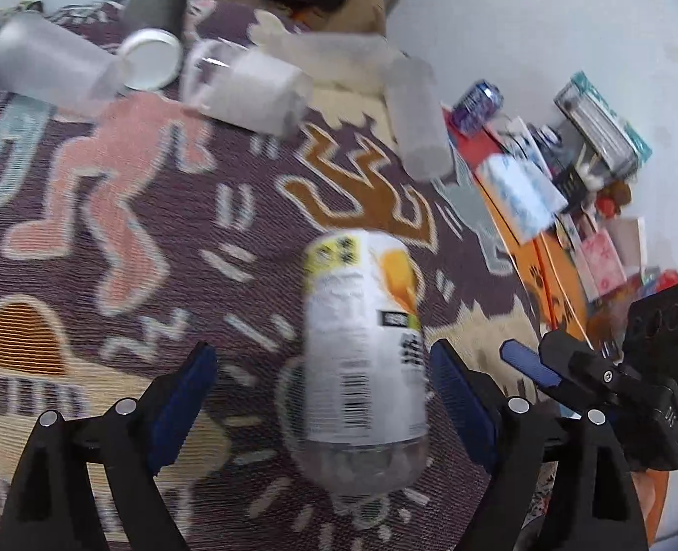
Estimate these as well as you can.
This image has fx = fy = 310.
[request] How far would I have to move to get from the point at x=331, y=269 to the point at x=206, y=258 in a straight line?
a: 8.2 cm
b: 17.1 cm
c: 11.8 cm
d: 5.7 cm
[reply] a
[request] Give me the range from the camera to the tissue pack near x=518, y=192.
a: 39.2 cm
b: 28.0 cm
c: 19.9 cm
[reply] a
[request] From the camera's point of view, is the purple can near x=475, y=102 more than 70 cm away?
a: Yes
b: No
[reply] b
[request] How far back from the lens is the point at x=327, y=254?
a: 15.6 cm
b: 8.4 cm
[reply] a
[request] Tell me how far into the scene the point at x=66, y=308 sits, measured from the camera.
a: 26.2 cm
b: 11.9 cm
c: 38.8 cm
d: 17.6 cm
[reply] b
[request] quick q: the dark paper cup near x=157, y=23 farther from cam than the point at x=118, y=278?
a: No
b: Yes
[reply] b
